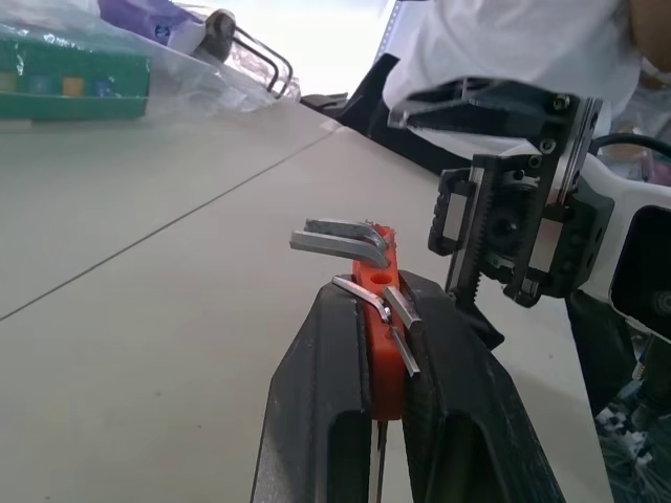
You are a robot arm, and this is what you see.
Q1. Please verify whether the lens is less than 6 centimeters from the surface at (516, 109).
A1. No.

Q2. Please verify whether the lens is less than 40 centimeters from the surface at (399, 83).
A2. No.

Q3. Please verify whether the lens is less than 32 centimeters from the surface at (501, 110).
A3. Yes.

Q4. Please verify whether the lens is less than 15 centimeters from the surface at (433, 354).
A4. Yes.

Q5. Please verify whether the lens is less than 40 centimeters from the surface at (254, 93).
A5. No.

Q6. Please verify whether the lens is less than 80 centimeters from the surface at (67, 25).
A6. Yes.

